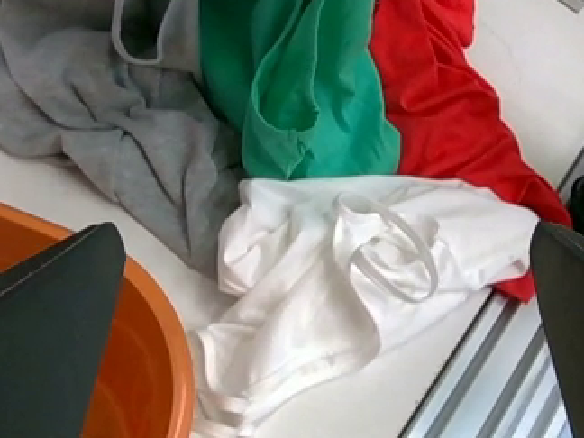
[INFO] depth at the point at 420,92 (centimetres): 56.2
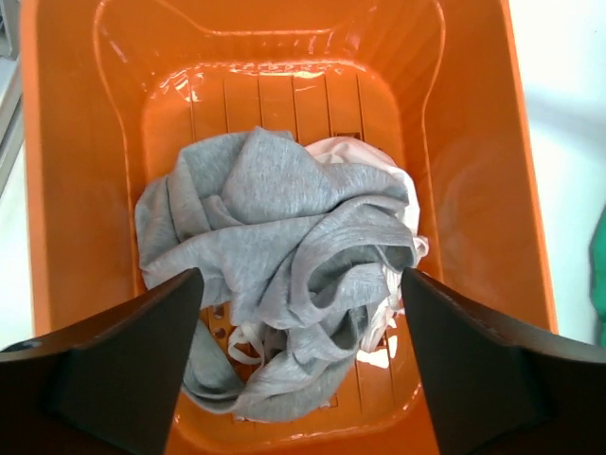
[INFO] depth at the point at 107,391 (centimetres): 7.9
